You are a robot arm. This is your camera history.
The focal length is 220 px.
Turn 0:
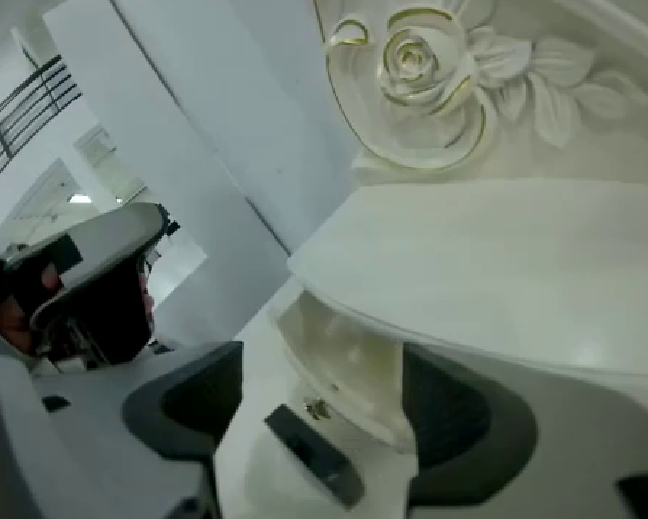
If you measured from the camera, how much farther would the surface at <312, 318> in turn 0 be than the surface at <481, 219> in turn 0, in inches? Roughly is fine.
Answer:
~3 inches
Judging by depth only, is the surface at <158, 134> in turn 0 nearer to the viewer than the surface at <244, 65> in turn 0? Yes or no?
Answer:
no
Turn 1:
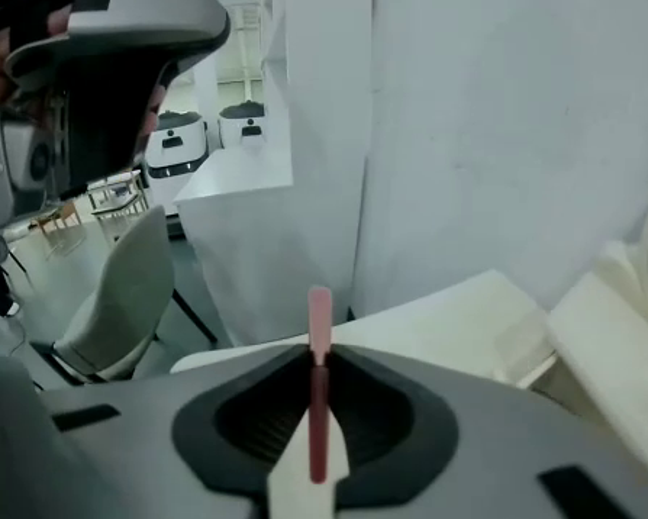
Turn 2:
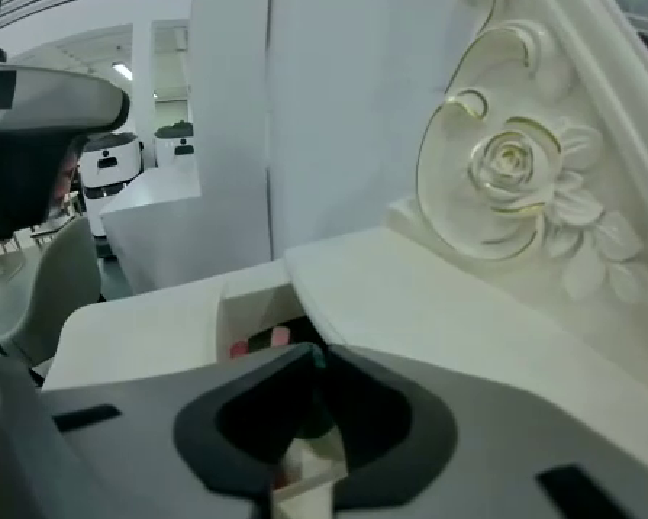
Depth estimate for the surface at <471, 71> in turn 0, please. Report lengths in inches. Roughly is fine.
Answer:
~3 inches
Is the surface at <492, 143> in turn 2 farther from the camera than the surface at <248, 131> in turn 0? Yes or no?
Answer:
no
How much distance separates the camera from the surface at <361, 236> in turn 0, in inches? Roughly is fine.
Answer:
~7 inches
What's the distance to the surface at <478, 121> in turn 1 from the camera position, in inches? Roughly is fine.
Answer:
~11 inches
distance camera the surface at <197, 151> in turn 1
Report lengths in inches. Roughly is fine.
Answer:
~58 inches
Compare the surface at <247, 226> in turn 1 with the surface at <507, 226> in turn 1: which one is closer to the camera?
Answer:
the surface at <507, 226> in turn 1
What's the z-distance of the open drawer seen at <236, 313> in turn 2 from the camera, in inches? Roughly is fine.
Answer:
~7 inches
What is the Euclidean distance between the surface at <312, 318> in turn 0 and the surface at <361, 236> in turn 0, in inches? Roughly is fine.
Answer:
~3 inches
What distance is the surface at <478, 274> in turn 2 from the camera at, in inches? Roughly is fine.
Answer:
~6 inches
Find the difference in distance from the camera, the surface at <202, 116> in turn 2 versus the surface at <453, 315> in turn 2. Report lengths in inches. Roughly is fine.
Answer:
~16 inches
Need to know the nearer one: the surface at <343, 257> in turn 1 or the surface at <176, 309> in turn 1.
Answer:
the surface at <343, 257> in turn 1
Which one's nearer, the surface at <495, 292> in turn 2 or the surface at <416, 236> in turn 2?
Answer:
the surface at <495, 292> in turn 2
